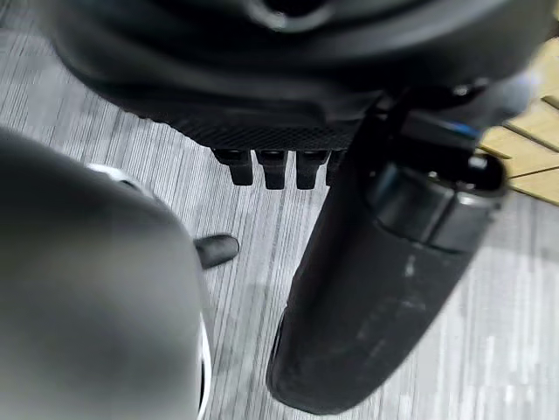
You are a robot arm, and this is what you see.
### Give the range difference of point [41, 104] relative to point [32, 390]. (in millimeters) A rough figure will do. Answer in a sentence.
Taking point [32, 390] as the reference, point [41, 104] is farther away by 412 mm.

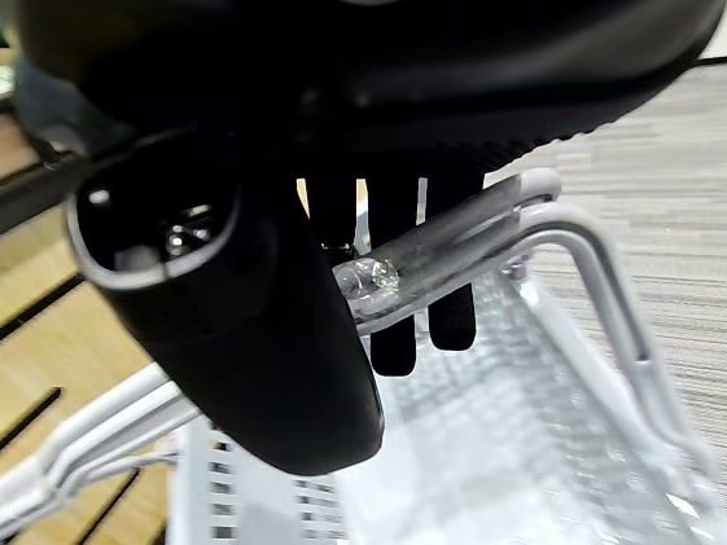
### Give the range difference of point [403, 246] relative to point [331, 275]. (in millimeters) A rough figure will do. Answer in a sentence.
Taking point [331, 275] as the reference, point [403, 246] is farther away by 30 mm.

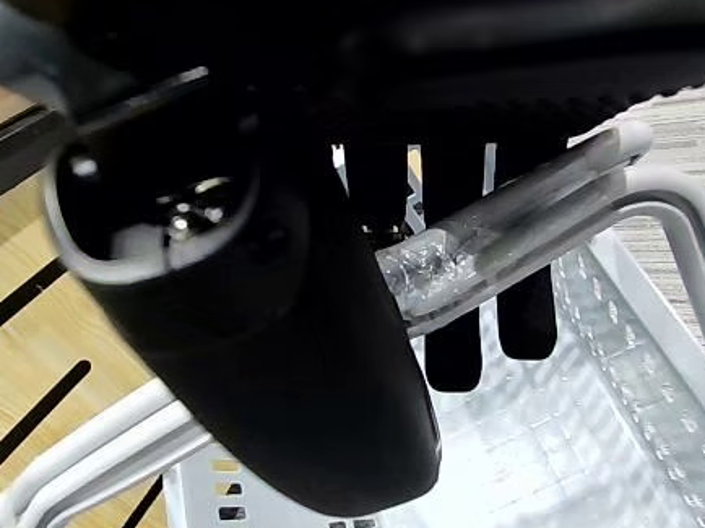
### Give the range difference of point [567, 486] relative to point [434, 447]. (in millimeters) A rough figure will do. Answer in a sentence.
Taking point [434, 447] as the reference, point [567, 486] is farther away by 242 mm.

